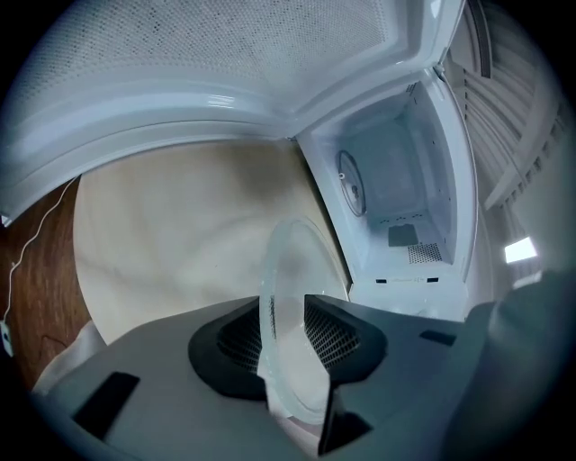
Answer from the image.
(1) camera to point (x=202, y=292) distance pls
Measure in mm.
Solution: About 105 millimetres.
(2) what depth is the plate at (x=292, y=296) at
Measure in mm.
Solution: Close to 177 millimetres.
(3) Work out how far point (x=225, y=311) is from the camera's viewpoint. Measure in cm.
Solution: That's 7.1 centimetres.
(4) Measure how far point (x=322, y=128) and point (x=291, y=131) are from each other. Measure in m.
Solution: They're about 0.055 metres apart.
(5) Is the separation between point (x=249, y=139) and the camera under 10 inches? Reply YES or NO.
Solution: YES
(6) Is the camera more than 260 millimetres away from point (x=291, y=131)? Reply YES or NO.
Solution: NO
